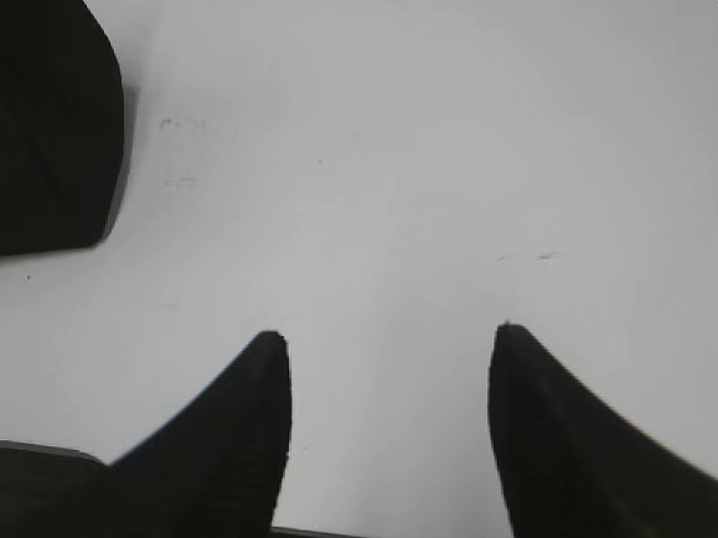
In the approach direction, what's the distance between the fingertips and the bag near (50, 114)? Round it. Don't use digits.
Twenty-two centimetres

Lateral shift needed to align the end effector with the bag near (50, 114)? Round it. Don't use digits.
Left: seventeen centimetres

